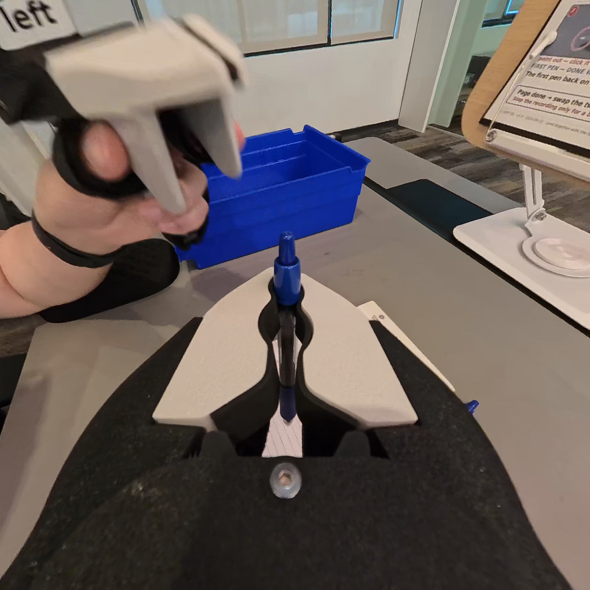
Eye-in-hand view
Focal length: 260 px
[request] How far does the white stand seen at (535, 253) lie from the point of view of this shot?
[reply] 36.6 cm
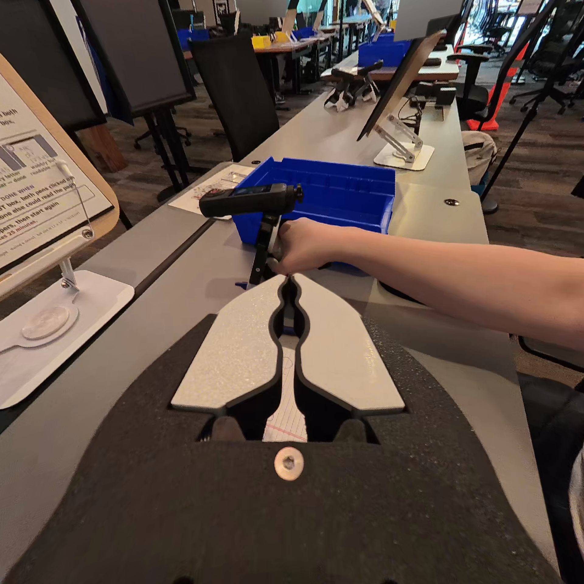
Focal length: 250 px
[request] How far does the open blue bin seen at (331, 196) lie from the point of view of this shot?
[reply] 57.5 cm
